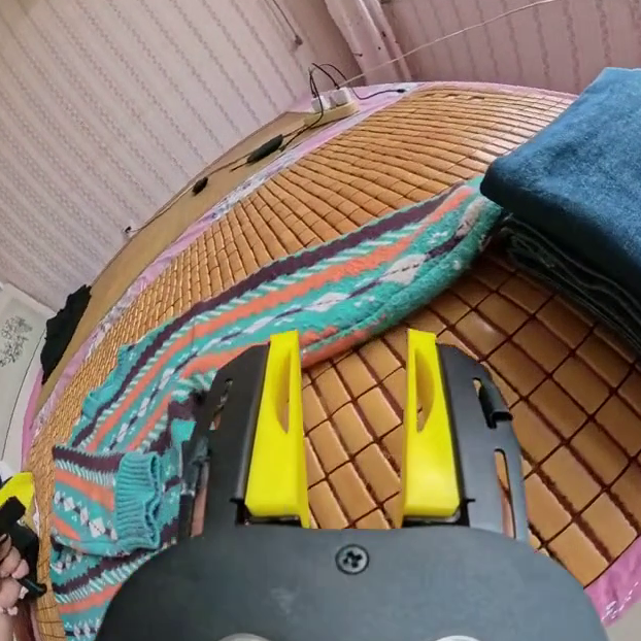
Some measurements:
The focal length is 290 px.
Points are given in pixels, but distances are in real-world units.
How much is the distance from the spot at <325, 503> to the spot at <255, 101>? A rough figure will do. 185 cm
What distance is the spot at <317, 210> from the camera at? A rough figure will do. 43 cm
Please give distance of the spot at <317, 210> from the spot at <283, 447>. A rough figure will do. 42 cm
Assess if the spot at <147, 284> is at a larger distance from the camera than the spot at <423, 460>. yes
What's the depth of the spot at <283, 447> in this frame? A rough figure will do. 7 cm
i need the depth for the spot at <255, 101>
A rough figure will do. 137 cm
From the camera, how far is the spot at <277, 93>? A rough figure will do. 138 cm
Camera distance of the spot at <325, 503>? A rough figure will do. 19 cm
